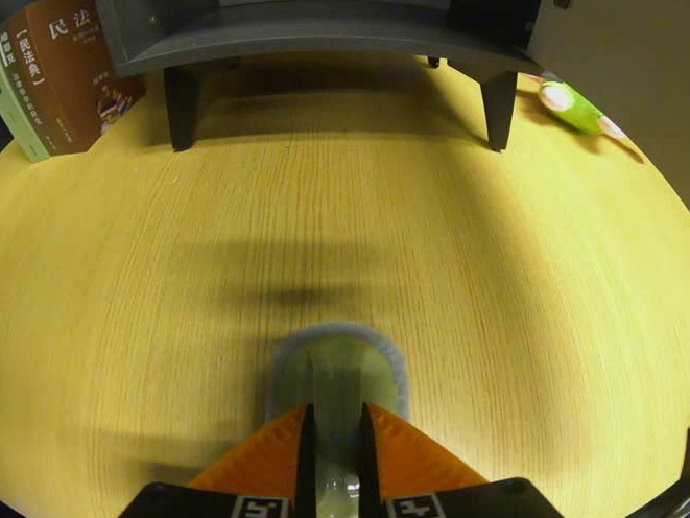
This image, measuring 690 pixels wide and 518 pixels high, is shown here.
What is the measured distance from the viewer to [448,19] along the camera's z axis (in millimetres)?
262

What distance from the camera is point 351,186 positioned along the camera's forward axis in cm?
27.2

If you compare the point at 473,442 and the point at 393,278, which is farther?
the point at 393,278

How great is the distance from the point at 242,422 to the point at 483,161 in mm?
318

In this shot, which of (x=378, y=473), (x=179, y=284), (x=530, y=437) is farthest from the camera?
(x=179, y=284)

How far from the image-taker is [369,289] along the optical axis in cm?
22.4

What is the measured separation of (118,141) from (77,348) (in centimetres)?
27.6

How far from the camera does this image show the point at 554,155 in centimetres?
31.8

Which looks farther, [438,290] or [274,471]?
[438,290]

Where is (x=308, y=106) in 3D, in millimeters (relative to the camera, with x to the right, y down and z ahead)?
(-39, -190, 335)

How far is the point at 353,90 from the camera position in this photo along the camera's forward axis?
0.357 m

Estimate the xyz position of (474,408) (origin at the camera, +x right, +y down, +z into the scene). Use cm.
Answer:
(8.0, 10.5, 18.2)

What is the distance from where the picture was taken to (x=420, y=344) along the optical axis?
0.205 meters

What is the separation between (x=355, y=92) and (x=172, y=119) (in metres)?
0.206

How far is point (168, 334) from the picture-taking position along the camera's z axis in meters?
0.201

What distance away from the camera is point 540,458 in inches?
6.28

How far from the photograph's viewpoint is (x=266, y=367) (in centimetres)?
19.4

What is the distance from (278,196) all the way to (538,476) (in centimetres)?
30.5

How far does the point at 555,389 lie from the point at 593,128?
38.0 cm

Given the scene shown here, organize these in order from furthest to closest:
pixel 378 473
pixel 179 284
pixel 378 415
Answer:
pixel 179 284 → pixel 378 415 → pixel 378 473

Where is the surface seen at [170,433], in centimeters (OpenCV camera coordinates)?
(-10.8, 12.4, 16.5)

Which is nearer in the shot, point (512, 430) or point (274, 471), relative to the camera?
point (274, 471)

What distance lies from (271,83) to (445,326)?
37.3 cm
